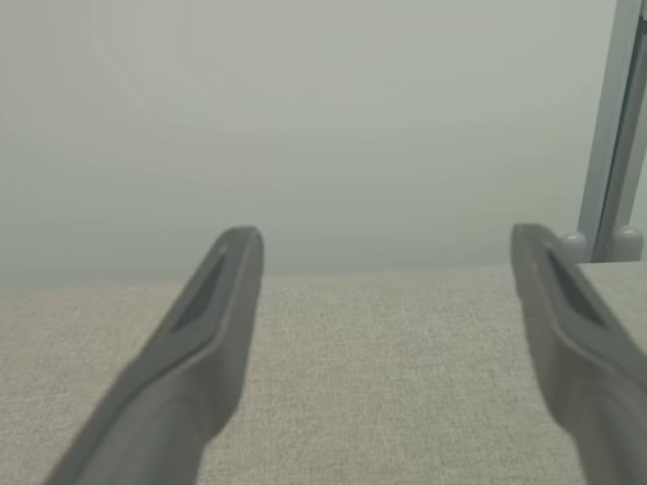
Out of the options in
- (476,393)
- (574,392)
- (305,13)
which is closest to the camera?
(574,392)

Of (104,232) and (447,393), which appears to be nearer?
(447,393)

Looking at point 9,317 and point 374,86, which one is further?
point 374,86

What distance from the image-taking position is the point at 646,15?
61.5 cm

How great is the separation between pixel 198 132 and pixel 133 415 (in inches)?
23.67

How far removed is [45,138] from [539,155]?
51.5 cm

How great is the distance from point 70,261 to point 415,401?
514 millimetres

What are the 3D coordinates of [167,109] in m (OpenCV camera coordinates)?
(-0.153, -0.134, 0.636)

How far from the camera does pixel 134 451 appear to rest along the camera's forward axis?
0.228 feet

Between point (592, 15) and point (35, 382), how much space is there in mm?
583

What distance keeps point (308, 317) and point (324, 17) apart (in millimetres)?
337

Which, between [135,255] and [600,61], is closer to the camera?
[600,61]

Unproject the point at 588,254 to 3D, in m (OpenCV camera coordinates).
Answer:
(0.330, 0.015, 0.754)

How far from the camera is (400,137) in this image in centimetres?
66.2

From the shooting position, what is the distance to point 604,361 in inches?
2.91

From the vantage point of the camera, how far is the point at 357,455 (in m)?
0.284

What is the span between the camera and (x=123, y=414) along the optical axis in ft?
0.241

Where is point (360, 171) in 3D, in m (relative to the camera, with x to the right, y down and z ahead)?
(0.040, -0.078, 0.679)

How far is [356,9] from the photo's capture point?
59.6cm

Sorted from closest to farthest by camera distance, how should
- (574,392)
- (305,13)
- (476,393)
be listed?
(574,392), (476,393), (305,13)

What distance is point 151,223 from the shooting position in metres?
0.697

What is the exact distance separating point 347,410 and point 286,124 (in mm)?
399

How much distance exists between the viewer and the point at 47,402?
33.1 cm
